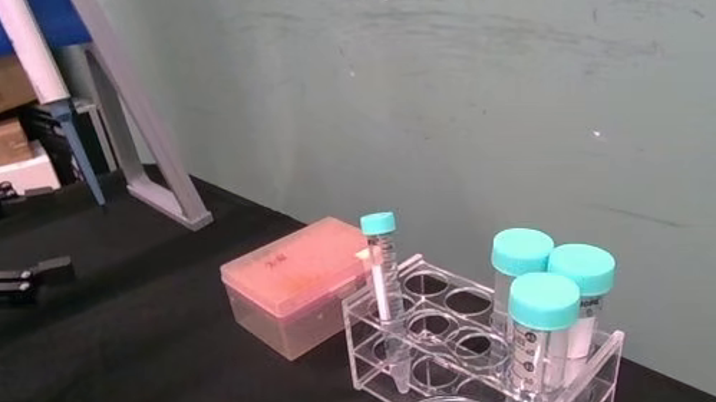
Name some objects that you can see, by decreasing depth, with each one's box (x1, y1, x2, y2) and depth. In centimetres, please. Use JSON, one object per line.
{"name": "pink lidded plastic box", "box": [221, 217, 366, 360], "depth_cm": 41.3}
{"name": "tube with teal cap", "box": [360, 212, 410, 393], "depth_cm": 34.8}
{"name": "tube with teal cap", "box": [491, 228, 554, 333], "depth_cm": 30.6}
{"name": "tube with teal cap", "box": [548, 244, 616, 360], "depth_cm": 28.6}
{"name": "tube with teal cap", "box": [508, 273, 580, 399], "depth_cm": 26.4}

